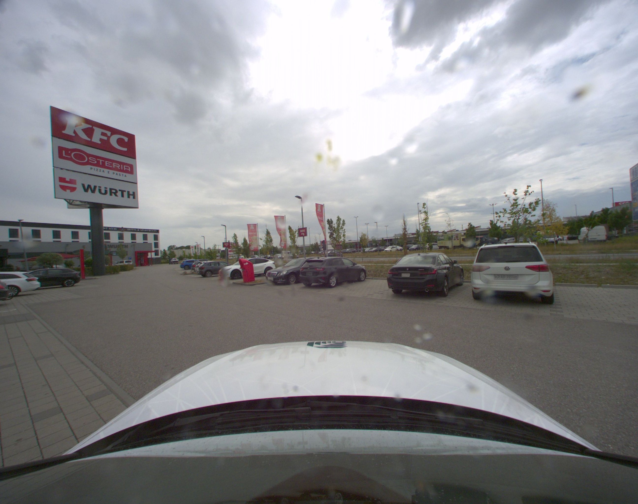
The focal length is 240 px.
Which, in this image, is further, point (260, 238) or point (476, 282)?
point (260, 238)

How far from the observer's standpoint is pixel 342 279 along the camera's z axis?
11.9 m

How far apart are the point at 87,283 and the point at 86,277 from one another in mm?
10404

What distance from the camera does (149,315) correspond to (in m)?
7.07

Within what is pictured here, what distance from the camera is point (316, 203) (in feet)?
75.1

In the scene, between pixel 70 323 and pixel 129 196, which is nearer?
pixel 70 323

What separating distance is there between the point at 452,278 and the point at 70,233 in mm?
110801

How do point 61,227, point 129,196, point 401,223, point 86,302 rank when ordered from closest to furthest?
point 86,302 < point 401,223 < point 129,196 < point 61,227

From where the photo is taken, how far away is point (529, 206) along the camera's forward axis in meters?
12.2

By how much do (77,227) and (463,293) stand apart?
111824 millimetres

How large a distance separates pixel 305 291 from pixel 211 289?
588 cm

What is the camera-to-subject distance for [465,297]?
7.41 meters

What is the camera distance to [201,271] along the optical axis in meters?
21.7

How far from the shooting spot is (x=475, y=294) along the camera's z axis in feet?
22.7

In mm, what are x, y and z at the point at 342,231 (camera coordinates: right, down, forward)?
(1742, -1630, 21259)

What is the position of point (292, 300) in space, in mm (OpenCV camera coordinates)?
(-1090, 1727, 8405)

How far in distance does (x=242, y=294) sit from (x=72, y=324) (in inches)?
205

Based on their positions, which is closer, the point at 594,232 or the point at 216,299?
the point at 216,299

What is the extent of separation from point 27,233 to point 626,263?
116552mm

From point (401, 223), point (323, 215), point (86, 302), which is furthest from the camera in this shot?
point (401, 223)

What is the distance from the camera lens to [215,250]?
213 feet

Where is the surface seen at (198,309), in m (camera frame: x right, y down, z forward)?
(-3.94, 1.82, 7.50)

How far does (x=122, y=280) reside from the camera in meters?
23.2
